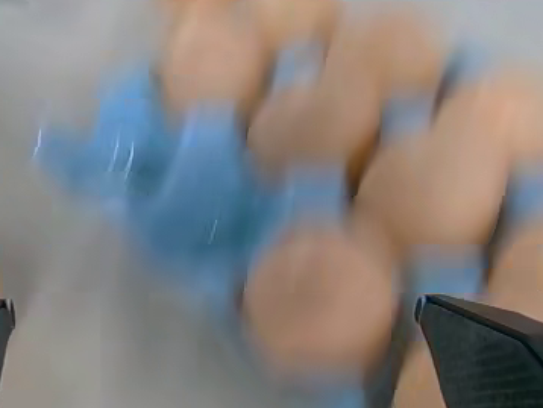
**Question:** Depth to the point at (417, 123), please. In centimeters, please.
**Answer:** 21.6

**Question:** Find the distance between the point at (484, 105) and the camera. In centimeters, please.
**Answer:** 21.5

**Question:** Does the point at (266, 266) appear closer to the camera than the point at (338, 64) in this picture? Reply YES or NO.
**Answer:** YES

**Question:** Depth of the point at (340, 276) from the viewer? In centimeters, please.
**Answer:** 16.9

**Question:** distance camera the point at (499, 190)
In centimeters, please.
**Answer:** 20.1

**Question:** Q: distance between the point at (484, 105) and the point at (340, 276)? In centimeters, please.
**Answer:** 8.7

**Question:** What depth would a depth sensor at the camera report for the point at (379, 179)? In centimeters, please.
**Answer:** 20.1

